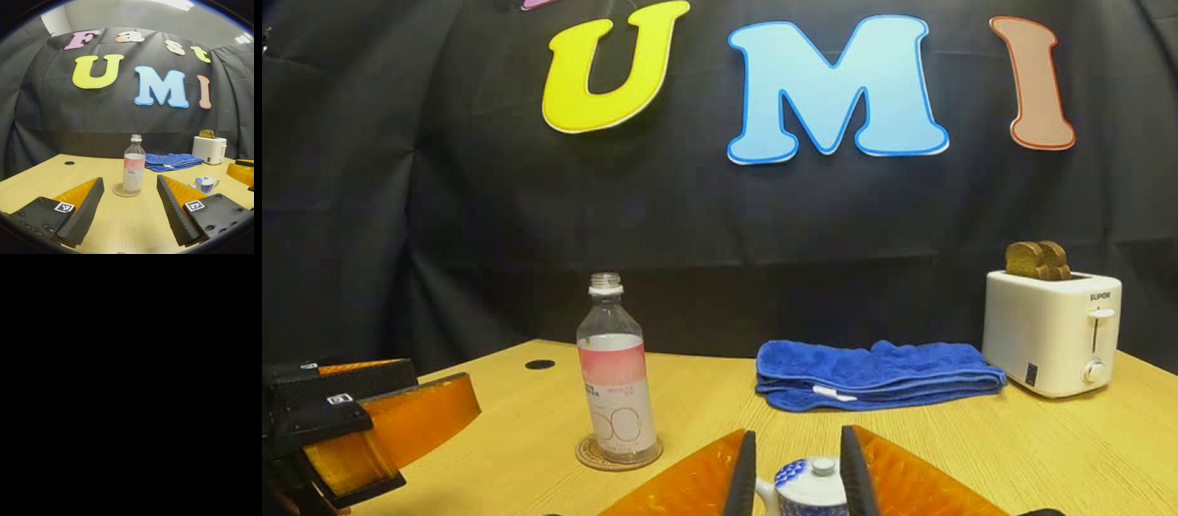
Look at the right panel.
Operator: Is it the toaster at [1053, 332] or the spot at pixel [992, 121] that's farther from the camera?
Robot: The spot at pixel [992, 121]
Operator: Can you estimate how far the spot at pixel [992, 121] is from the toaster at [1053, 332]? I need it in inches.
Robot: Roughly 18.0 inches
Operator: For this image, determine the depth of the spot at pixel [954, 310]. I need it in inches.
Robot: Roughly 23.8 inches
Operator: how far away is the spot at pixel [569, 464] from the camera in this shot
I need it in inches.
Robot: Roughly 13.4 inches
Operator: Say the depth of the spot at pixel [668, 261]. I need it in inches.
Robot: Roughly 28.7 inches
